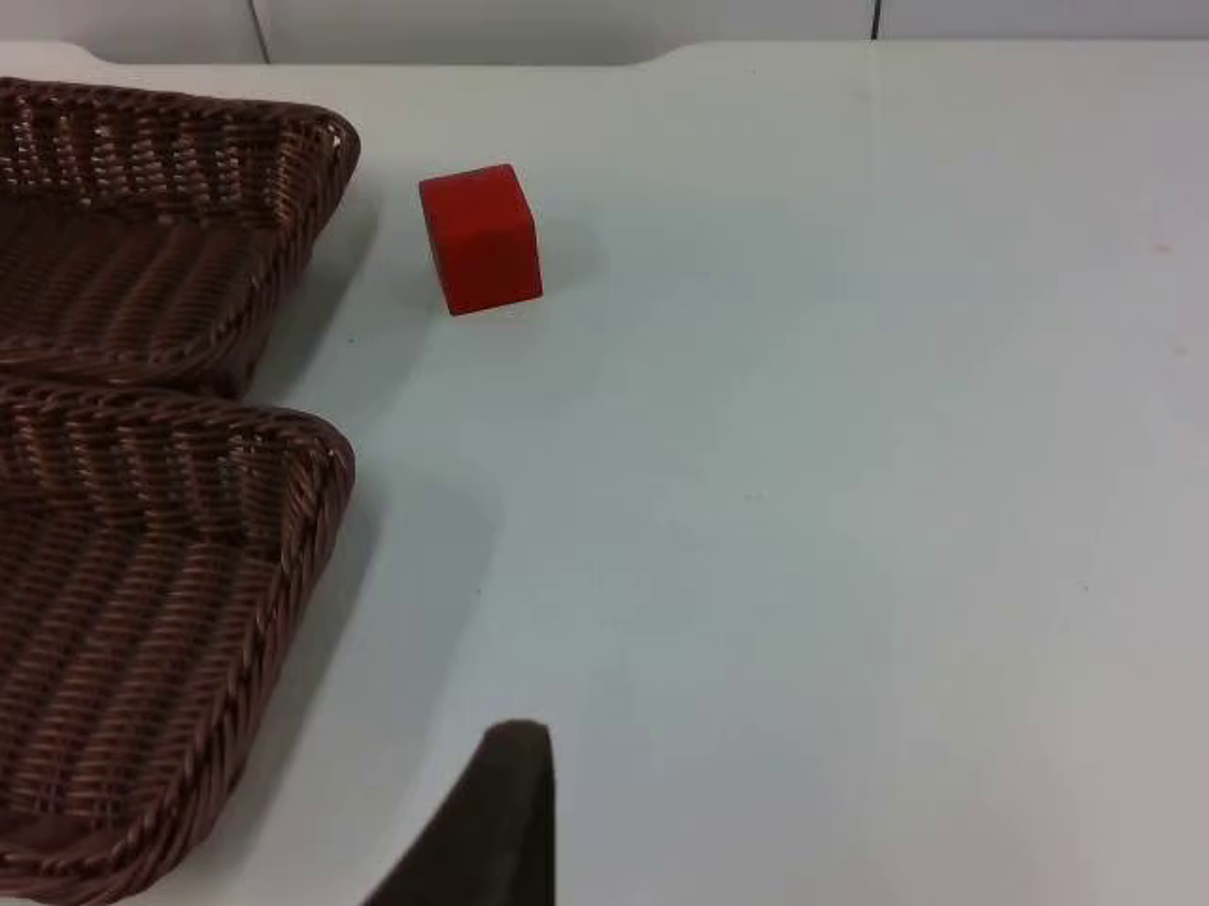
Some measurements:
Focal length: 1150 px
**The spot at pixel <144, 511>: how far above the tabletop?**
It's 1.9cm up.

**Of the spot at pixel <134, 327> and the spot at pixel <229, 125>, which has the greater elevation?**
The spot at pixel <229, 125> is higher.

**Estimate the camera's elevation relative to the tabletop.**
It's 38.5cm up.

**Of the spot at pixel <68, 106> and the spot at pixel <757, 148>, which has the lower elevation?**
It's the spot at pixel <757, 148>.

